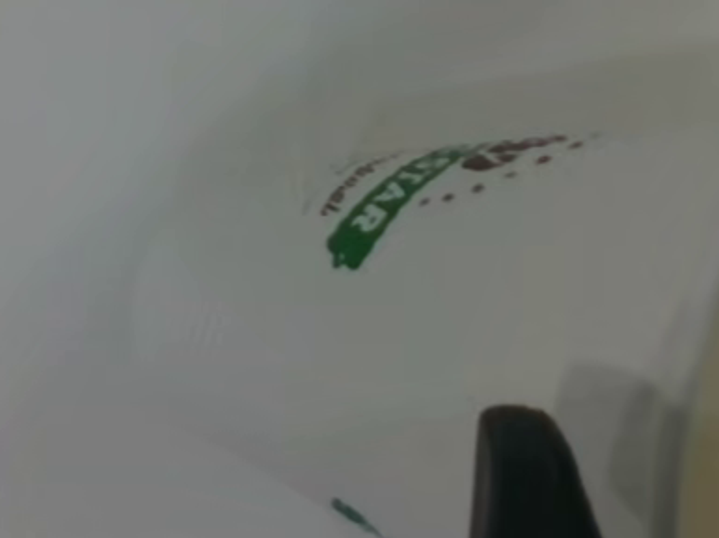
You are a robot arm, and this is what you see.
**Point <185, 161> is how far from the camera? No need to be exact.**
Roughly 0.27 metres from the viewpoint.

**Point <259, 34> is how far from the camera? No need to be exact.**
Roughly 0.26 metres from the viewpoint.

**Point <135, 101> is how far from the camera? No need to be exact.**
Roughly 0.28 metres from the viewpoint.

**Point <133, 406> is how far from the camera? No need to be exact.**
Roughly 0.29 metres from the viewpoint.

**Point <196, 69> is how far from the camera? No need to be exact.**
Roughly 0.27 metres from the viewpoint.

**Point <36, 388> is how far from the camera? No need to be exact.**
Roughly 0.30 metres from the viewpoint.

